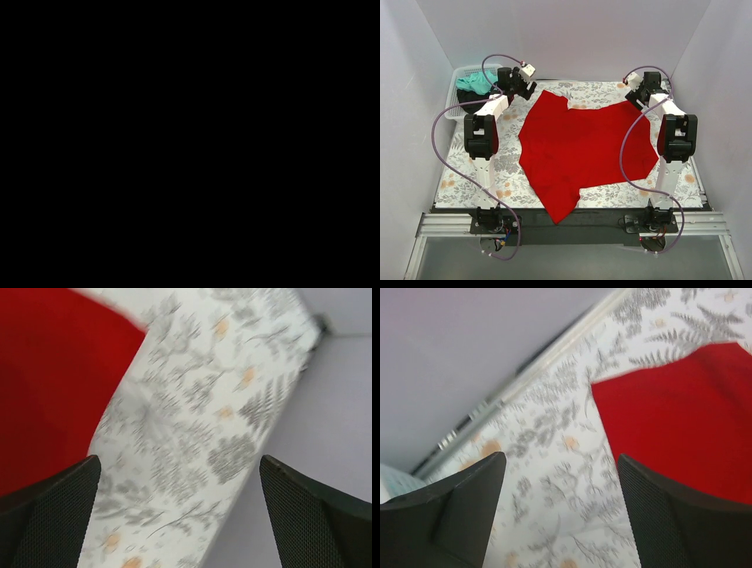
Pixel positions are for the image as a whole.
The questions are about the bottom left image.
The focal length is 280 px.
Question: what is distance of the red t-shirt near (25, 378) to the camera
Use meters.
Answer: I'd say 0.164 m.

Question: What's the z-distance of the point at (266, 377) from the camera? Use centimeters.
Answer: I'd say 29.6 cm.

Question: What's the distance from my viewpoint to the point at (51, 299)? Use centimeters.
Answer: Approximately 16.1 cm.

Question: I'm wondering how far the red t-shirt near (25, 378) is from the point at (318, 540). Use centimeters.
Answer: The distance is about 17.0 cm.

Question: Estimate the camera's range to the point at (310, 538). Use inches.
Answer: That's 3.6 in.

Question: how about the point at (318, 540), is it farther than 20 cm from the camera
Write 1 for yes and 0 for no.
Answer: 0

